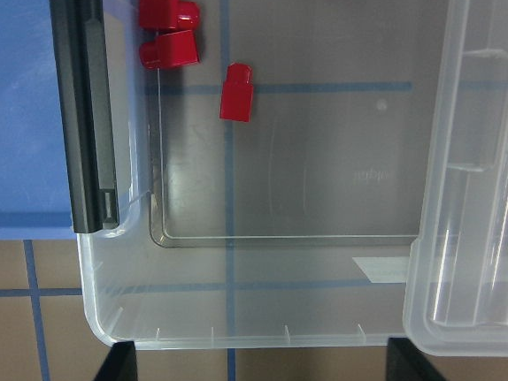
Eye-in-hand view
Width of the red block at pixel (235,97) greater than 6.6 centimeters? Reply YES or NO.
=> NO
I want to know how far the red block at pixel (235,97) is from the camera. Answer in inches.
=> 16.4 inches
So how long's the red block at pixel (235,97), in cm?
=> 5.7 centimeters
